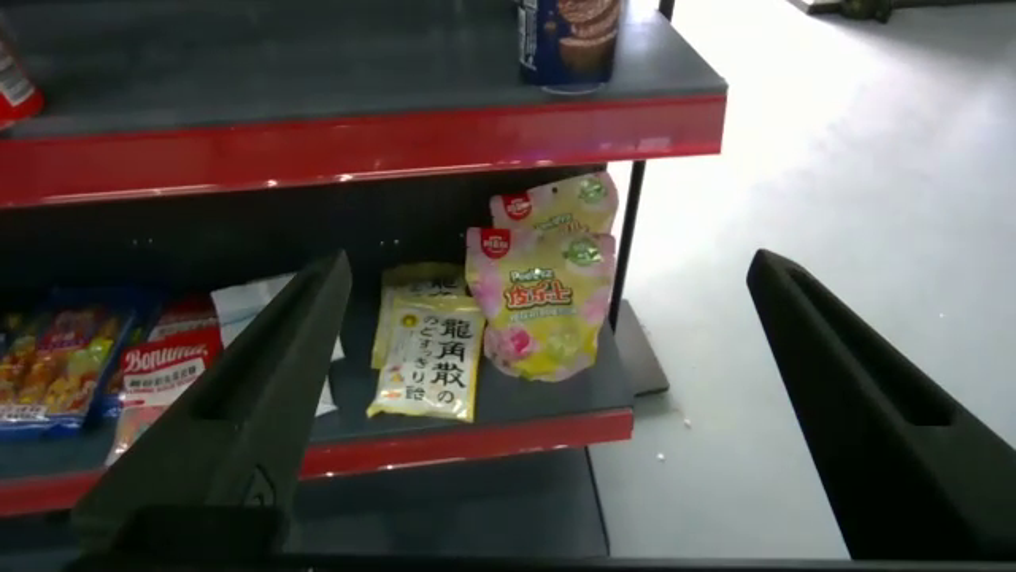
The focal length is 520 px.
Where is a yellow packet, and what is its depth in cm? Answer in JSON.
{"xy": [429, 372], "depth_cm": 68.6}
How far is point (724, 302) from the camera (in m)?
1.58
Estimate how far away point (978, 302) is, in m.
1.58
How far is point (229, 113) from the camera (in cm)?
33.5
